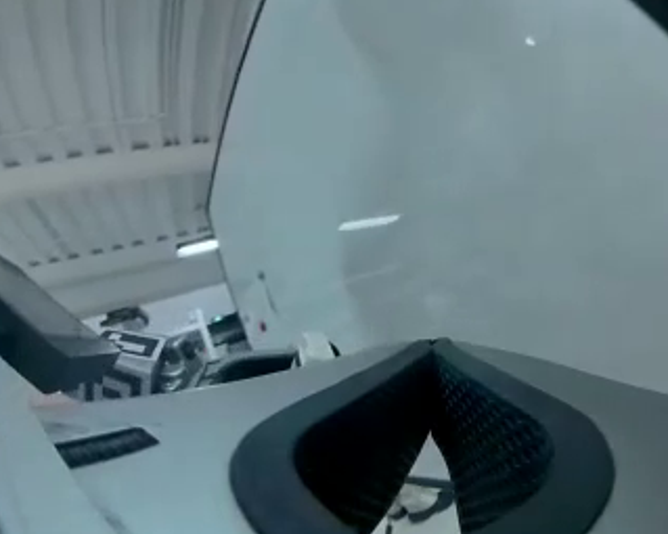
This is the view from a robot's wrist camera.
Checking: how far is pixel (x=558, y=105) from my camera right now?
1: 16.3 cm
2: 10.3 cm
1
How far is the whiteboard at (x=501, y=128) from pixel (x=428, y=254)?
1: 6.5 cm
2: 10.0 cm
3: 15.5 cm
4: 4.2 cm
3
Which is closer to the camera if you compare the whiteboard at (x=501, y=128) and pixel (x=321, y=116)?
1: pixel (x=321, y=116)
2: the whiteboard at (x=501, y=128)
2
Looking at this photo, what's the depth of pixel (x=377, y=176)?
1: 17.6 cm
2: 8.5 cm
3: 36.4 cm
3
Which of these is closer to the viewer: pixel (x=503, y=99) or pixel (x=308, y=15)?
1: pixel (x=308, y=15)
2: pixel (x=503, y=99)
2
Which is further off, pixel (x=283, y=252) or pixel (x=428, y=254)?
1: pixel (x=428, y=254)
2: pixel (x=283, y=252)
2
